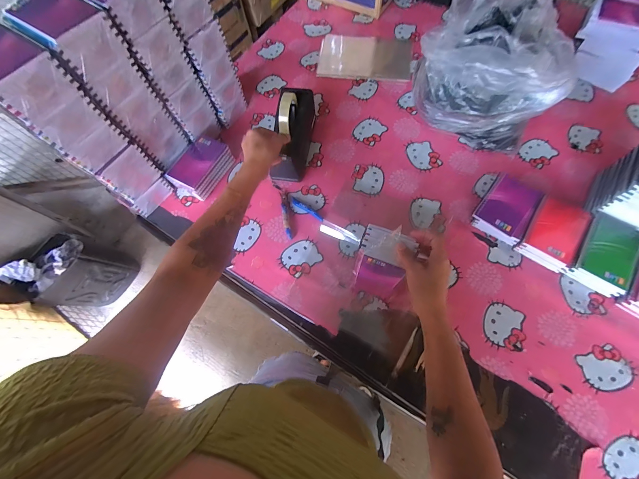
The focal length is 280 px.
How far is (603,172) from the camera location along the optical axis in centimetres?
61.9

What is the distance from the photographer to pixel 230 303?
4.692 ft

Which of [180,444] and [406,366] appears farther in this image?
[406,366]

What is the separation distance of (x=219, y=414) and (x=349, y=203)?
0.495m

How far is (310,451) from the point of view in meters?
0.228

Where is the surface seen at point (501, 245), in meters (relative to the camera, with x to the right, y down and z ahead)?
(0.379, 0.012, 0.585)

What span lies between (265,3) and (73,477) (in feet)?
9.102

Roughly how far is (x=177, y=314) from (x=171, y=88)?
472 millimetres

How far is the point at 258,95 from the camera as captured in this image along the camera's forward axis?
0.804 meters

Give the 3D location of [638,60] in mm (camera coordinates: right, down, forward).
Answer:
(746, -420, 656)

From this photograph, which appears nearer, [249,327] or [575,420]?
[575,420]

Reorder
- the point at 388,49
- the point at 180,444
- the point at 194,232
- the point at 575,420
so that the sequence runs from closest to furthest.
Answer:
the point at 180,444 < the point at 194,232 < the point at 575,420 < the point at 388,49

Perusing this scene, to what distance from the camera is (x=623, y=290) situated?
19.98 inches

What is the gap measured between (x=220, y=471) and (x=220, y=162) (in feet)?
1.990

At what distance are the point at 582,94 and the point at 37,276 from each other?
6.768 feet

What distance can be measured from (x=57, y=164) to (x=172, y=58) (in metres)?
1.794

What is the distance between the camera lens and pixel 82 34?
39.5cm

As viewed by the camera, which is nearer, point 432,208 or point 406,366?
point 406,366

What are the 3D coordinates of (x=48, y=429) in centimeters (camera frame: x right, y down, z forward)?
(-15.8, 11.1, 16.3)

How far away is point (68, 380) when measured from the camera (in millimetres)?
195

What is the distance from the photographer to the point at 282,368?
0.654m

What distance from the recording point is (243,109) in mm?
762

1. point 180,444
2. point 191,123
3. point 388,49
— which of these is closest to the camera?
point 180,444
